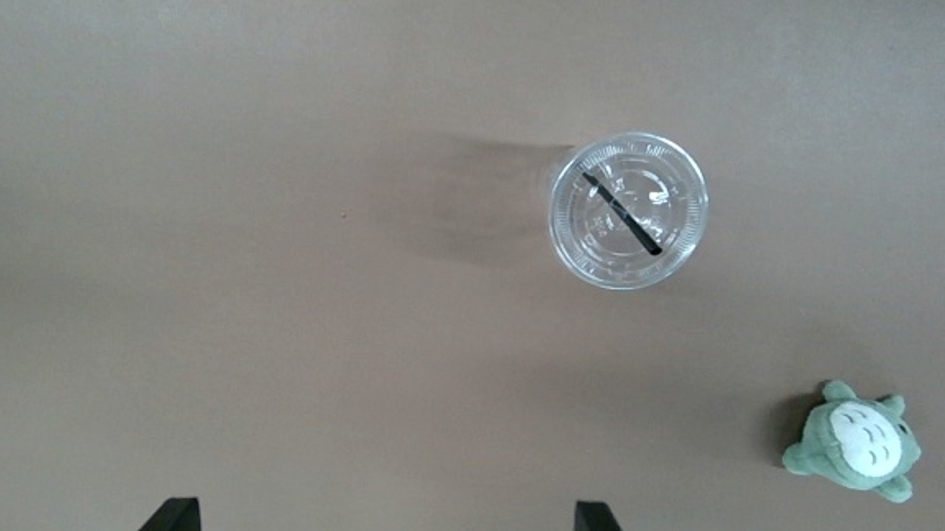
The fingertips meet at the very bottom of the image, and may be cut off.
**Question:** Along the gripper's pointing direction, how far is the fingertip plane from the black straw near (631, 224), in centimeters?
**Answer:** 22 cm.

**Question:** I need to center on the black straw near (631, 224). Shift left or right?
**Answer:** Right.

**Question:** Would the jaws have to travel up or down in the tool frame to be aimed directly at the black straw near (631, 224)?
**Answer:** Up.

